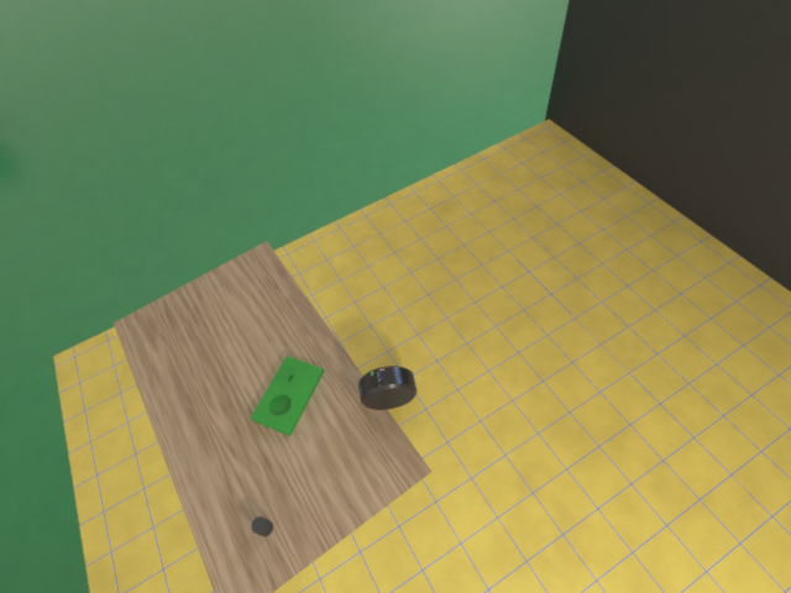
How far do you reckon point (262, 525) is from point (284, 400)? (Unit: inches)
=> 7.3
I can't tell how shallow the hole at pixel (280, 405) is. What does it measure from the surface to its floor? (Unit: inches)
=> 0.3
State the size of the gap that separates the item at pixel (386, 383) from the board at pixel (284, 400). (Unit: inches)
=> 3.2
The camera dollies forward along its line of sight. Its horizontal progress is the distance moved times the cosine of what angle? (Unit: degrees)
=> 55
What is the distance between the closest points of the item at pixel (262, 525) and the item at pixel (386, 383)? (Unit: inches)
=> 7.8
